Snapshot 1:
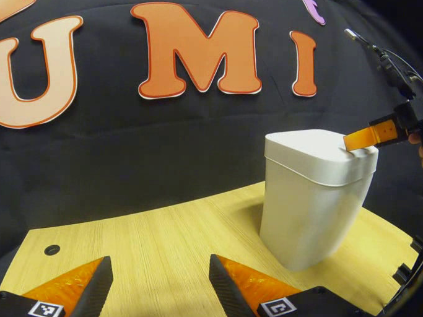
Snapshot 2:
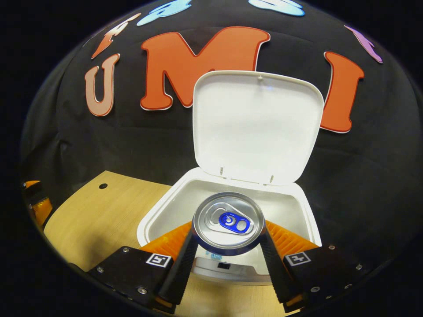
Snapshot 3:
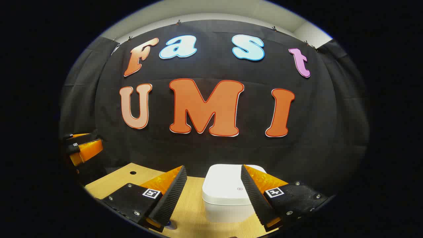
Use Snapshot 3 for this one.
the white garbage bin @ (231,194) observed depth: 199 millimetres
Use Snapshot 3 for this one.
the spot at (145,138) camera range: 537 millimetres
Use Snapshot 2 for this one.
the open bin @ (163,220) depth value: 155 millimetres
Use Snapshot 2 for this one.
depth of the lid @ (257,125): 187 millimetres
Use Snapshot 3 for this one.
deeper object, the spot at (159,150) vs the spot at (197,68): the spot at (159,150)
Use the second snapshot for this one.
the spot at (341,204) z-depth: 373 millimetres
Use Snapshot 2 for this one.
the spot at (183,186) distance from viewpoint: 211 millimetres
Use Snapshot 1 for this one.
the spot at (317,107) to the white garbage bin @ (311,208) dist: 603 millimetres
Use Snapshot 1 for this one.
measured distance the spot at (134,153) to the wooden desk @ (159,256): 306 millimetres
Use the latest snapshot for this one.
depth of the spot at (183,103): 490 millimetres
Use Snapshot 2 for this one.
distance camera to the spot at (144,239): 109 millimetres
